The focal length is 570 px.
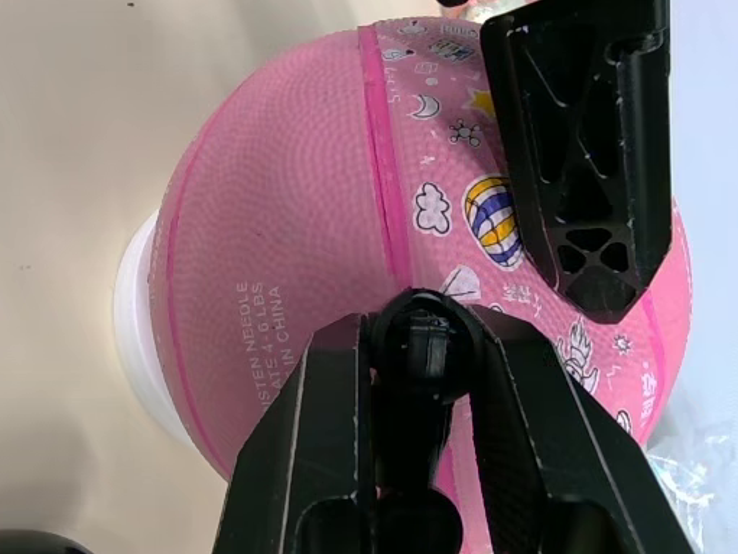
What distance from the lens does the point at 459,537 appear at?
8.5 cm

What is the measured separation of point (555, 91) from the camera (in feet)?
0.345

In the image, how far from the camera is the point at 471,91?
127 millimetres

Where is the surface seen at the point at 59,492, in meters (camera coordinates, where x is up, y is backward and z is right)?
(-0.071, -0.179, -0.101)

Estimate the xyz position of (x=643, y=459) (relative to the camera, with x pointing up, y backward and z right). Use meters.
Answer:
(-0.021, -0.063, 0.031)

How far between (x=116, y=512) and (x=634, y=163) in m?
0.193

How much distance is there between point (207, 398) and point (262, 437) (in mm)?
64

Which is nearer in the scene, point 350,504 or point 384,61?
point 350,504

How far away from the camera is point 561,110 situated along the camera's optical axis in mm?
105

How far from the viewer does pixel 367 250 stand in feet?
0.360

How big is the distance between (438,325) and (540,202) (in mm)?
41

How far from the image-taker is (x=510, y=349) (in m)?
0.078

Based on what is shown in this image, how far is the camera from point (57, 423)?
0.607 feet

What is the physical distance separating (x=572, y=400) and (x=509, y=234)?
0.186 ft

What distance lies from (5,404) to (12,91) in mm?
113

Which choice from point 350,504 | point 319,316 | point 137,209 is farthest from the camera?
point 137,209

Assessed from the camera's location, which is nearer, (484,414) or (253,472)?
(253,472)

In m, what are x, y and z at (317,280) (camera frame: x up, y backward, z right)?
(-0.001, -0.110, -0.010)

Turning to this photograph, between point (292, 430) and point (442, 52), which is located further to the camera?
point (442, 52)

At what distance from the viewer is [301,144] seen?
0.389ft

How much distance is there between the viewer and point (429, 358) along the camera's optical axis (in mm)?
86

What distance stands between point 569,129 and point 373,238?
0.042 m

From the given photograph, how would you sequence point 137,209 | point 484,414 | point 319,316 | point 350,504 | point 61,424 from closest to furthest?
point 350,504 → point 484,414 → point 319,316 → point 61,424 → point 137,209
